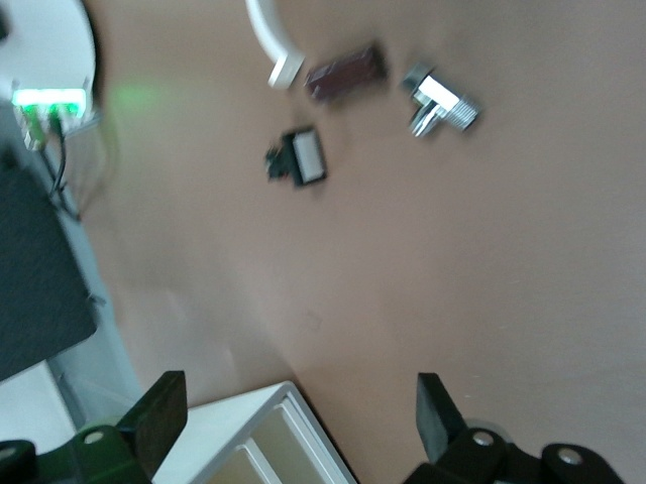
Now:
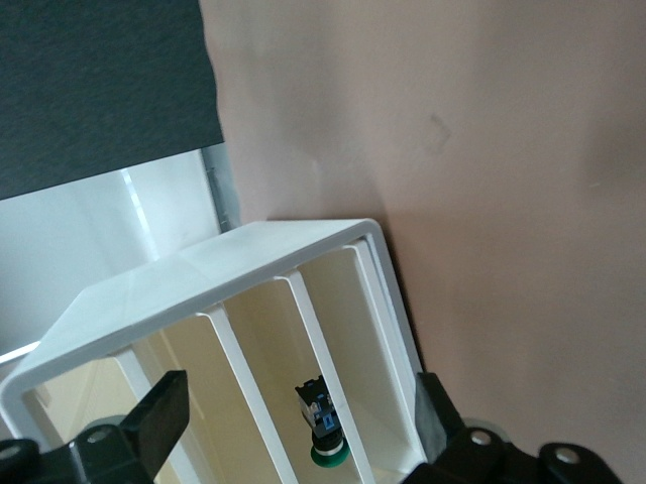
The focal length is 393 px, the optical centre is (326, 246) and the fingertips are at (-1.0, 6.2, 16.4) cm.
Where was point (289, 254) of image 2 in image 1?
[242, 427]
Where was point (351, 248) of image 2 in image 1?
[280, 406]
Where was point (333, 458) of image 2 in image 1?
out of view
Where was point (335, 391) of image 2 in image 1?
out of view
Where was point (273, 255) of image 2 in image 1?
[227, 433]
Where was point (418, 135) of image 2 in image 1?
[303, 322]
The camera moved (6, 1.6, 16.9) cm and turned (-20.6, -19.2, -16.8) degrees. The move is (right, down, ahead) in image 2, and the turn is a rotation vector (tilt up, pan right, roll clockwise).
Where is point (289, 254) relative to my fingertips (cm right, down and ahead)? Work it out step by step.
Match in image 1: (242, 427)
Lens distortion: small
With the camera's turn undone = (242, 427) rotated by (20.6, 19.2, 16.8) degrees = (352, 263)
Disparity in x = 352 - 289 = 63 px
Pixels from centre = 352 - 326 = 26 px
Depth = (focal length * move right - pixels from centre * move ahead) / disparity = (393 * 6 - 26 * 16.9) / 63 = (2358 - 439.4) / 63 = 1918.6 / 63 = 30.5 cm
Right of the camera = (x - centre x) * depth / focal length = (289 - 326) * 30.5 / 393 = -2.9 cm
Down from the camera = (y - centre y) * depth / focal length = (254 - 246) * 30.5 / 393 = 0.6 cm
Offset = (right, down, depth) - fingertips = (-2.9, 0.6, 30.5) - (-1.0, 6.2, 16.4) = (-1.9, -5.6, 14.1) cm
Between the fingers? no
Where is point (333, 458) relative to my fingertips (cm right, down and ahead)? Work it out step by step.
Match in image 1: out of view, so can't triangulate
Estimated depth: about 36.7 cm
Right of the camera: about 0.7 cm
Down from the camera: about 20.0 cm
Offset = (right, down, depth) - fingertips = (0.7, 20.0, 36.7) - (-1.0, 6.2, 16.4) = (1.7, 13.8, 20.3) cm
Between the fingers? no
